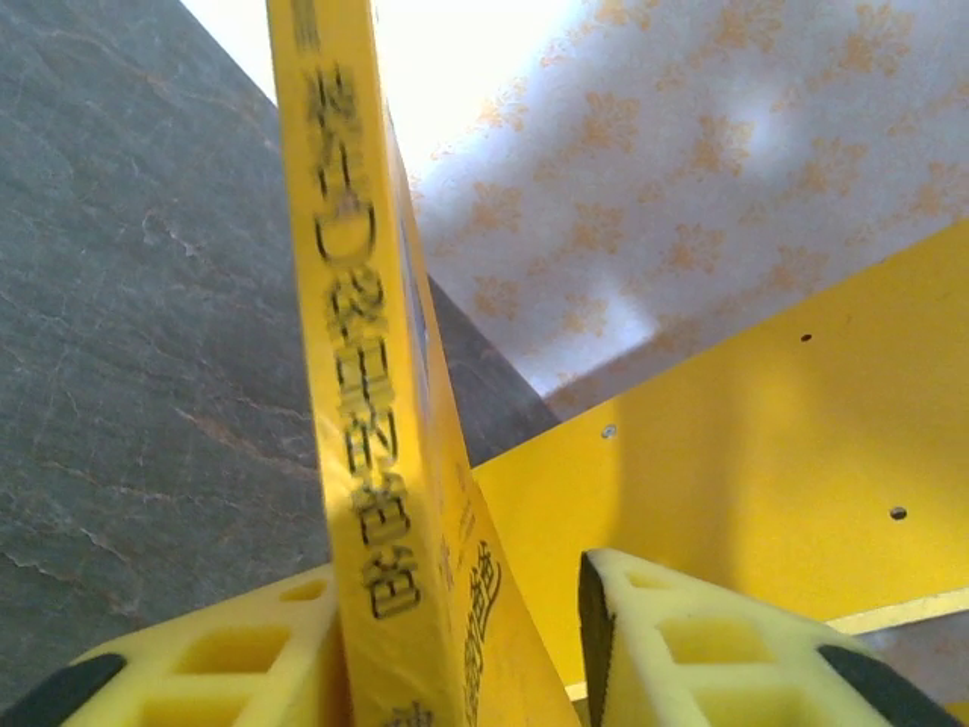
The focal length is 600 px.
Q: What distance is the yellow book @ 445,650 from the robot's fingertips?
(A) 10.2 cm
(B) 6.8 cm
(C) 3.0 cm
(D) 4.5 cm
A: (C)
